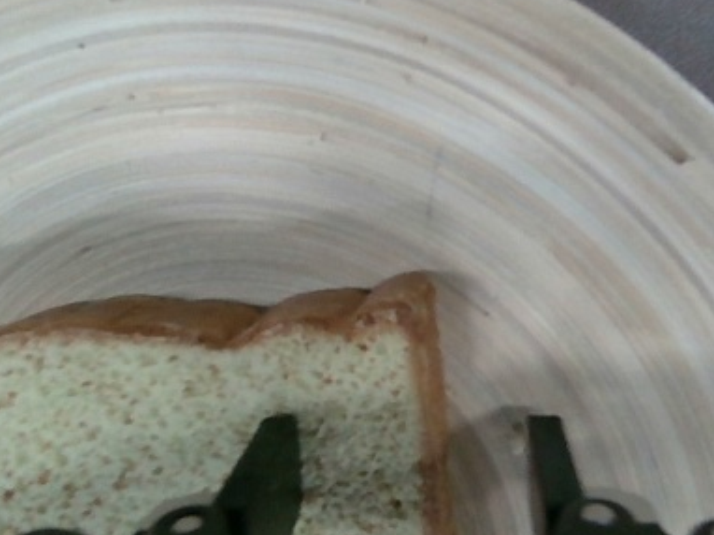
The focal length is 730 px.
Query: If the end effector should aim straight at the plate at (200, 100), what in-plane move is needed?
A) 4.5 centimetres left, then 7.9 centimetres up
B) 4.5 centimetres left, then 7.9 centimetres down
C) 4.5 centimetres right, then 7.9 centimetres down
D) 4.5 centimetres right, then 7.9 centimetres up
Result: A
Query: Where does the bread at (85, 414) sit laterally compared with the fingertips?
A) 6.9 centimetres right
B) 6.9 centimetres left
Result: B
